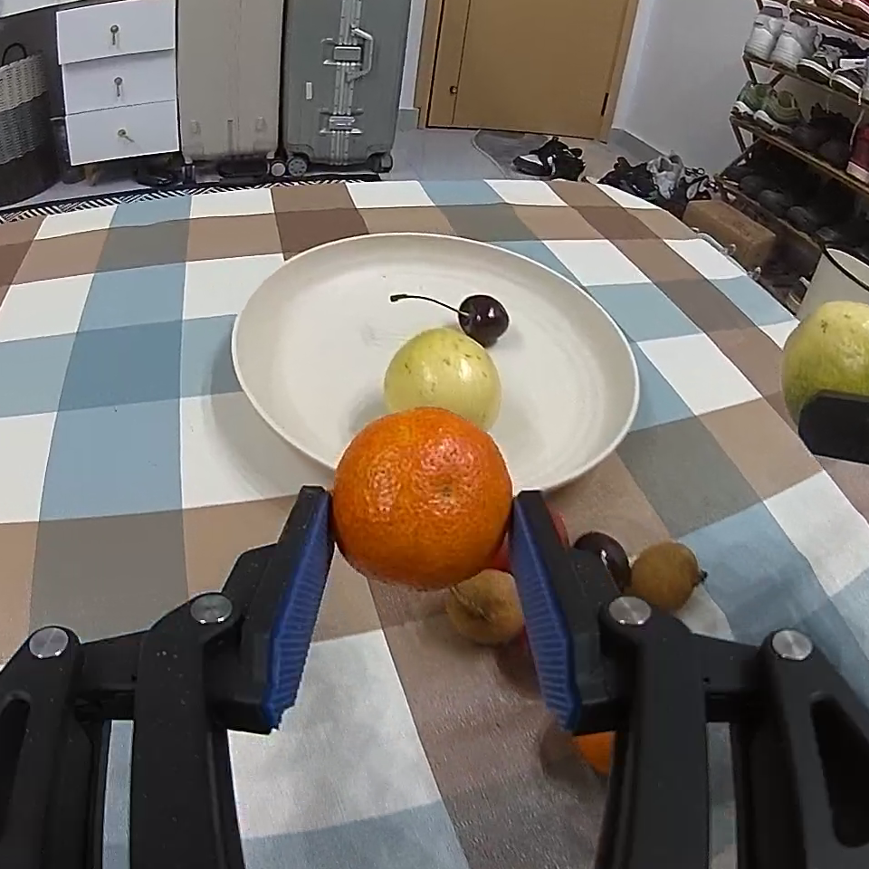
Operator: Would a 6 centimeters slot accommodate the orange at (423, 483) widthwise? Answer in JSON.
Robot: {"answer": true}
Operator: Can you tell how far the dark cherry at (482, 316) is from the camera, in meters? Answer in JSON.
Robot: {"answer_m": 0.293}
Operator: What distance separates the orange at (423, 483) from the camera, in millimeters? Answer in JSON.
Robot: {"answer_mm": 110}
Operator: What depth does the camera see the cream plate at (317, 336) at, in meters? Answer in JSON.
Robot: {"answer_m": 0.289}
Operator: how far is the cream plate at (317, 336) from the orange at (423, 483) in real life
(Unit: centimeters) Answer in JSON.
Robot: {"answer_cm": 19.1}
